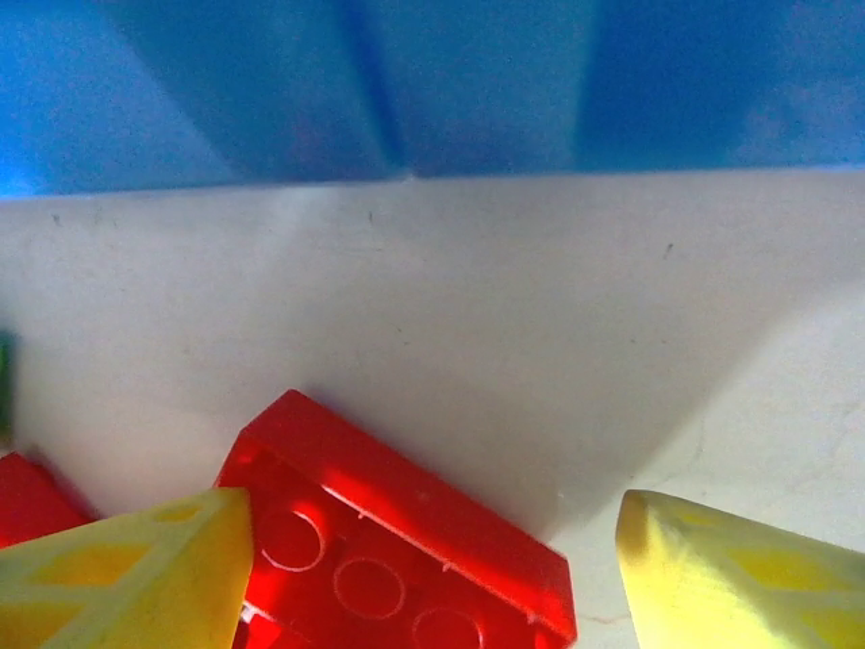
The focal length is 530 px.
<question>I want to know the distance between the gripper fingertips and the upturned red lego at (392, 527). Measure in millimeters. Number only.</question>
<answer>12</answer>
